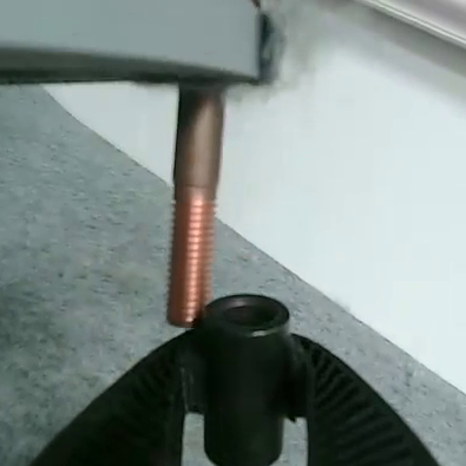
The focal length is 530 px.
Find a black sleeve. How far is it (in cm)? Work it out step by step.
Pixel: (241, 373)
Opposite edges: (204, 387), (307, 375)
Size in pixels = sqrt((307 - 204)^2 + (387 - 375)^2) = 104 px
Real size: about 2.2 cm
Distance from the camera = focal length * real size / size in pixels = 530 * 2.2 / 104 = 11.2 cm
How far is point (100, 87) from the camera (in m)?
0.594
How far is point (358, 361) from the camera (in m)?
0.401
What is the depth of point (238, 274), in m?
0.441
